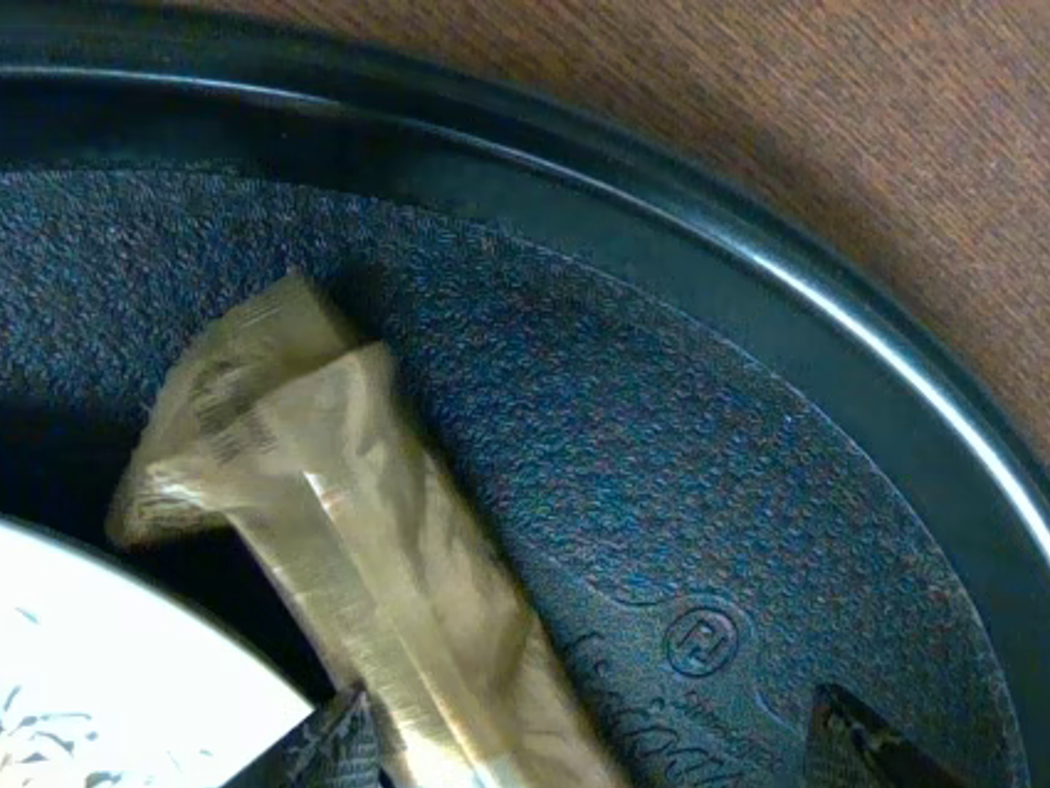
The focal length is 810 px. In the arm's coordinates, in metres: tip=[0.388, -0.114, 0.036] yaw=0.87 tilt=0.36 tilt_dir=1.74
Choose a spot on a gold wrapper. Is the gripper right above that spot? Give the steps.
Gold wrapper: at (386, 581)
Spot straight below the gripper: (531, 595)
Offset right in the picture ≈ -0.023 m
Offset up in the picture ≈ 0.009 m
Picture right, in the arm's axes = (cos(yaw), sin(yaw)) = (cos(0.87), sin(0.87)) = (0.645, 0.764)
Picture up, in the arm's axes = (-sin(yaw), cos(yaw)) = (-0.764, 0.645)
Move = offset right × picture right + offset up × picture up = -0.023 × (0.645, 0.764) + 0.009 × (-0.764, 0.645) = (-0.022, -0.012) m
Goal = tip + move = (0.388, -0.114) + (-0.022, -0.012) = (0.366, -0.126) m
Distance to move = √((-0.022)² + (-0.012)²) = 0.025 m
Lined up (within 0.02 m)? 0.025 ≥ 0.02, so no
